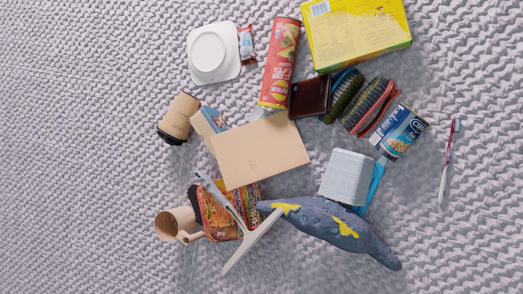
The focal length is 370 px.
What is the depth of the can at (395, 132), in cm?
80.4
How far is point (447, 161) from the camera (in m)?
0.784
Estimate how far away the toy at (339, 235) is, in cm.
83.3
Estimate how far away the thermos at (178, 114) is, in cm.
103.8
